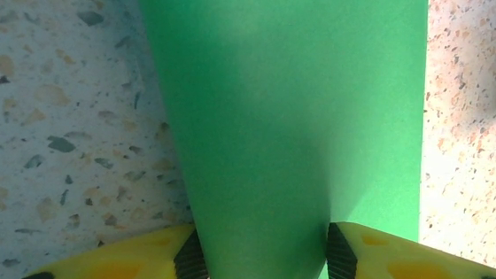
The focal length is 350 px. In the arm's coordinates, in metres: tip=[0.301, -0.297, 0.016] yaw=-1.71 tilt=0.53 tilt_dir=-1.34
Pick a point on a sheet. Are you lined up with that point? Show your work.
Sheet: pixel (278, 76)
Spot straight below the gripper: (265, 237)
Error right in the image ~ 0.001 m
Error up in the image ~ 0.045 m
Image right, in the arm's axes = (cos(yaw), sin(yaw)) = (cos(-1.71), sin(-1.71)) = (-0.139, -0.990)
Image up, in the arm's axes = (-sin(yaw), cos(yaw)) = (0.990, -0.139)
Move = error right * image right + error up * image up = 0.001 * (-0.139, -0.990) + 0.045 * (0.990, -0.139) = (0.044, -0.007) m
Goal = tip + move = (0.301, -0.297) + (0.044, -0.007) = (0.345, -0.304) m
Distance to move = sqrt(0.044**2 + (-0.007)**2) = 0.045 m
Lined up (within 0.02 m)? 0.045 >= 0.02, so no
